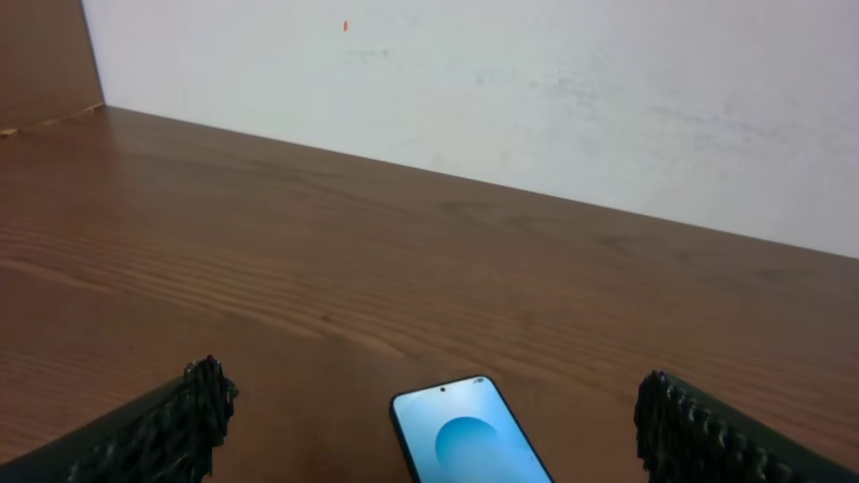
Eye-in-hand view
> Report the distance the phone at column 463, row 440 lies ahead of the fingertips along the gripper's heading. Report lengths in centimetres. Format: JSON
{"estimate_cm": 11.0}
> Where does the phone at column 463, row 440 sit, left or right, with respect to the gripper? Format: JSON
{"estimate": "right"}
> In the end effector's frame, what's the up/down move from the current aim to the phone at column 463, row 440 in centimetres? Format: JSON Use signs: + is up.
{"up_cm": -14.8}
